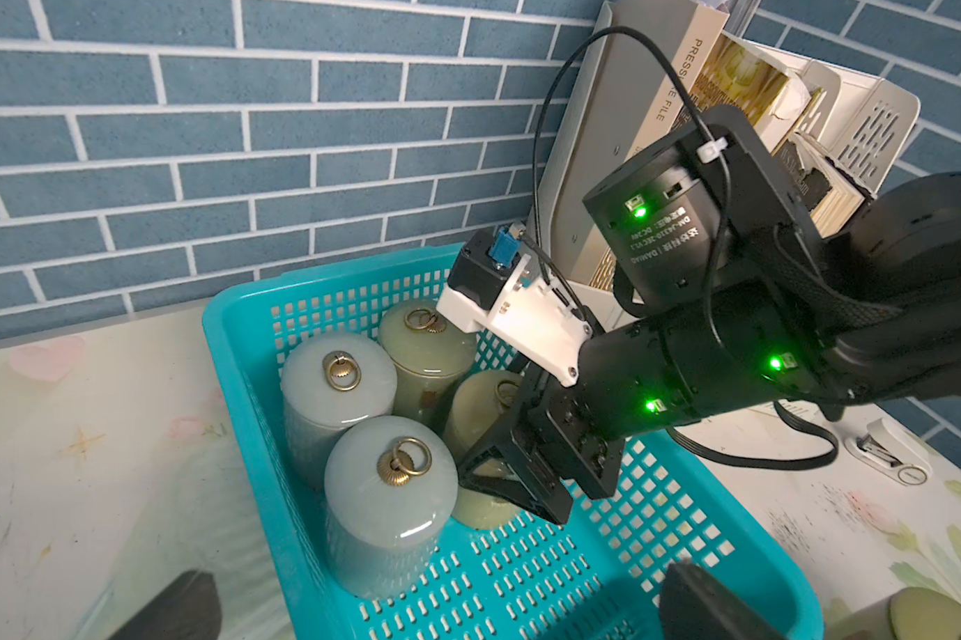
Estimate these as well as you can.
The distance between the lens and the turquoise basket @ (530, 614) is 12.8 in.
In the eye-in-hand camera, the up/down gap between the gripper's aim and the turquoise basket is 9.3 in down.
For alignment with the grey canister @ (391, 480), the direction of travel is left.
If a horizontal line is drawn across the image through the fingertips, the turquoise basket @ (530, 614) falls below it.
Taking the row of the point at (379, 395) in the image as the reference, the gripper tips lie below it.
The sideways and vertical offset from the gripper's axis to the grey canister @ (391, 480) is 1.1 in left and 4.6 in down.
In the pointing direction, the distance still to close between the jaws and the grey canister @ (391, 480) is 5.4 in.
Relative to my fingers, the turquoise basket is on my right.
